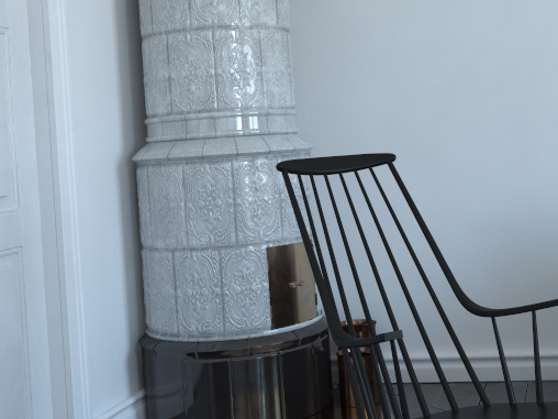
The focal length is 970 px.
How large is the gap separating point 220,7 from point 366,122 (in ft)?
2.83

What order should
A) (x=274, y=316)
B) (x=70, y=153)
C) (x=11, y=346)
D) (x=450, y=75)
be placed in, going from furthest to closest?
(x=450, y=75)
(x=274, y=316)
(x=70, y=153)
(x=11, y=346)

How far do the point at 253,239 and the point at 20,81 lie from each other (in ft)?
3.30

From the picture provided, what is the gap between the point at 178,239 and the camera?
3705 millimetres

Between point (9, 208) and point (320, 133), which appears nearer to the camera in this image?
point (9, 208)

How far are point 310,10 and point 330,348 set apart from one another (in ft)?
4.72

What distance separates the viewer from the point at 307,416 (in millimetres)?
3783

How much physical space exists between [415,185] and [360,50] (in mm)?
628

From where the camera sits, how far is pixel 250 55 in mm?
3700

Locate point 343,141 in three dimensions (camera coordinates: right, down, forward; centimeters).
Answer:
(28, -29, 418)

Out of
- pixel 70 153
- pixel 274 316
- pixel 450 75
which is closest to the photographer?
pixel 70 153

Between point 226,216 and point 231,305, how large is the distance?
0.33 metres

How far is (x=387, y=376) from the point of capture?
2.52 m

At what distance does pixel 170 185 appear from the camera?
3.70 meters

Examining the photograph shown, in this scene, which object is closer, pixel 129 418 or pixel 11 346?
pixel 11 346

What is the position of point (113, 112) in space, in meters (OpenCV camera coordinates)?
(-0.64, -0.38, 3.83)

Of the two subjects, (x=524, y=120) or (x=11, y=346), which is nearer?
(x=11, y=346)

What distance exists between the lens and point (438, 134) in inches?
159

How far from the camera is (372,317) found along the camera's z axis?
4.20m

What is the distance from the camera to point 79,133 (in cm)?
357

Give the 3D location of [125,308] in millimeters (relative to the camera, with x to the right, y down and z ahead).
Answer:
(-588, 378, 3878)

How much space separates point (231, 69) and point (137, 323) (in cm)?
109

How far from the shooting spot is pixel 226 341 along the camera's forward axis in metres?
3.68
